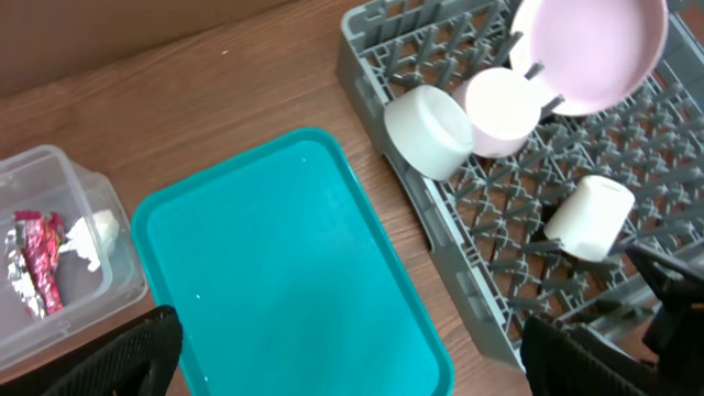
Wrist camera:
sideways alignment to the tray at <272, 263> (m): left by 0.11
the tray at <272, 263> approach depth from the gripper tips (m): 0.32
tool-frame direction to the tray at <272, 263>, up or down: down
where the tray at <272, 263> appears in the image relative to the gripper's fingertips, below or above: above
